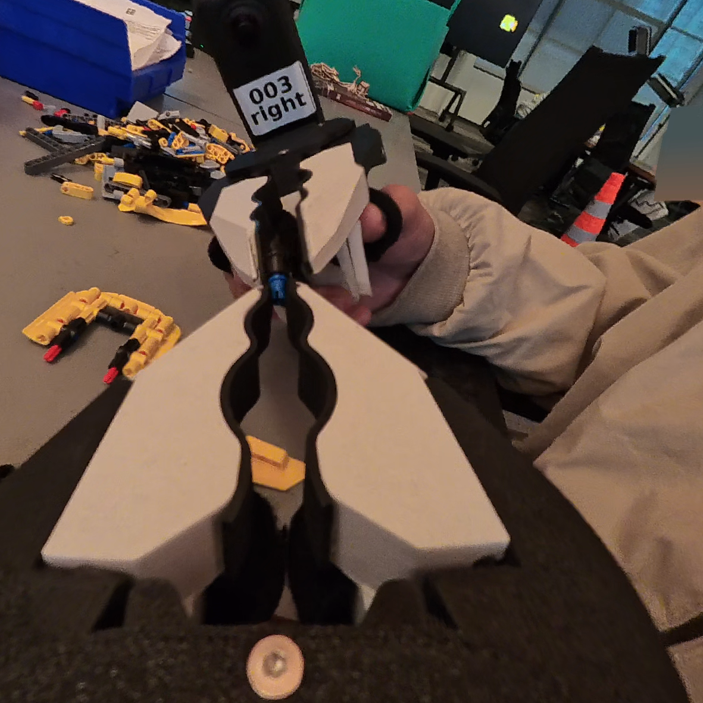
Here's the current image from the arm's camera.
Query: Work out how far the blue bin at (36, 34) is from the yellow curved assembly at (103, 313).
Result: Around 0.404 m
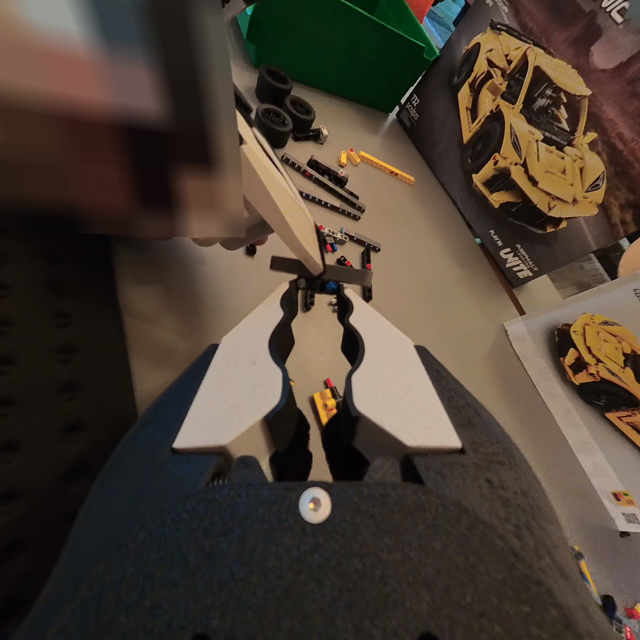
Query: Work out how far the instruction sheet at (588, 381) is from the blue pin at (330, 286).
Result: Around 0.370 m
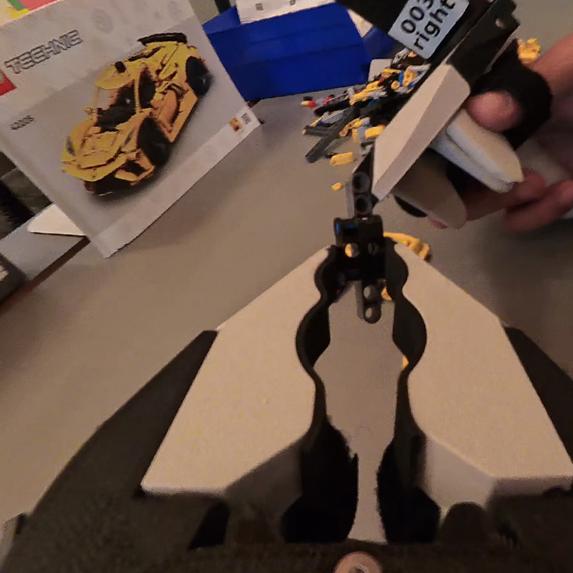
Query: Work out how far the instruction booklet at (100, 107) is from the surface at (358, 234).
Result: Around 0.390 m
